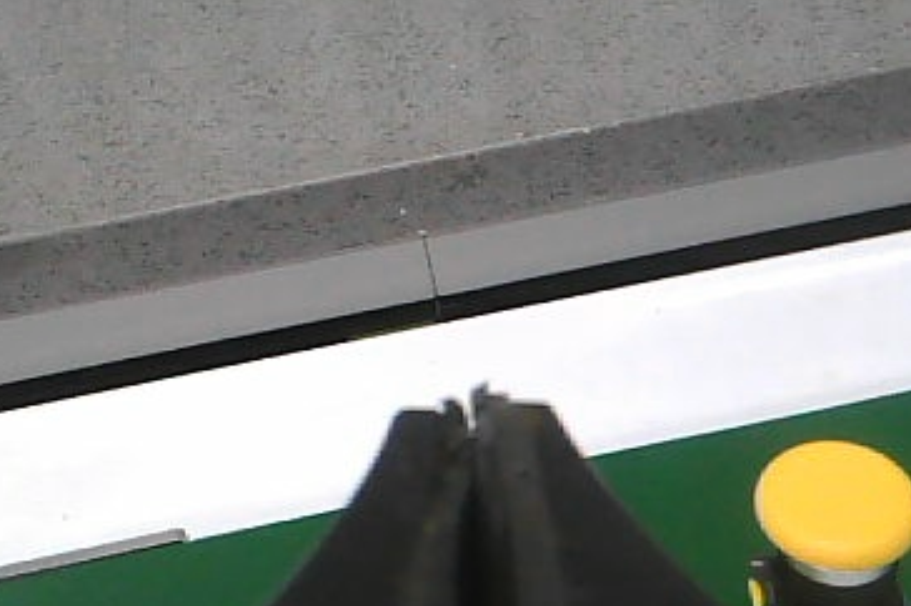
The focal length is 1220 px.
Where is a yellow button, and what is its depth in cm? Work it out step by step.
Pixel: (839, 504)
Opposite edges: (838, 441), (838, 569)
Size in pixels = 569 - 441 = 128 px
Real size: about 3.4 cm
Distance = focal length * real size / size in pixels = 1220 * 3.4 / 128 = 32.4 cm
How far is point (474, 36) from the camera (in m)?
0.63
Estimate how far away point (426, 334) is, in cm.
59.5
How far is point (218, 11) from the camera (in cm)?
70.6
